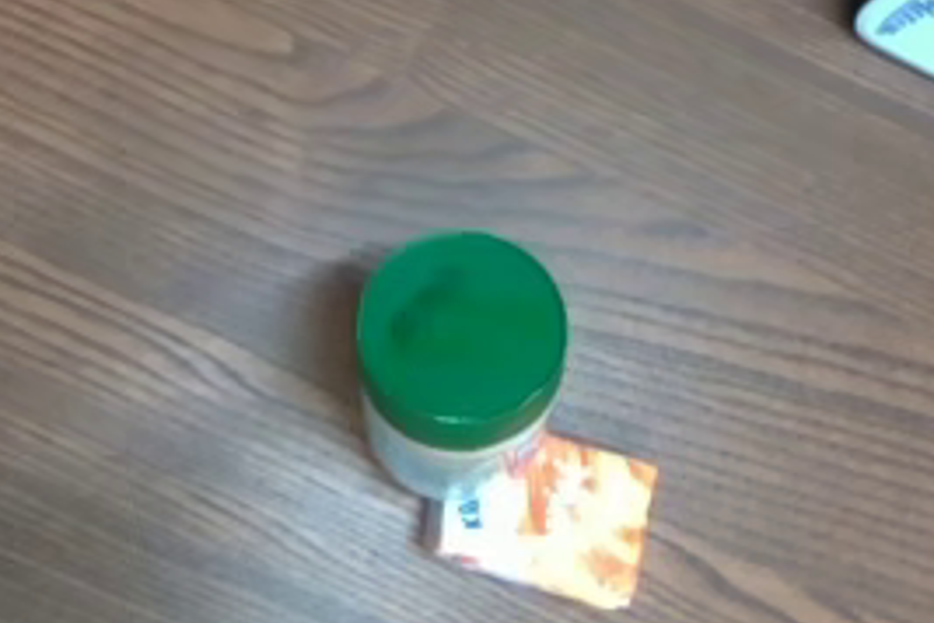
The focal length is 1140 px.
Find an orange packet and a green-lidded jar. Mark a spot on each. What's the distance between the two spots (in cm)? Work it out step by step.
Orange packet: at (540, 530), depth ≈ 40.3 cm
Green-lidded jar: at (463, 309), depth ≈ 35.4 cm
Gap across the image ≈ 9.0 cm
Depth gap = 40.3 - 35.4 = 4.9 cm
Distance = sqrt(gap across the image^2 + depth gap^2) = sqrt(9.0^2 + 4.9^2) = 10.2 cm
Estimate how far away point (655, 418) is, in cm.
44.8
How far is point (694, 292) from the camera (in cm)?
46.3
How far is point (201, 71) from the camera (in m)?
0.449
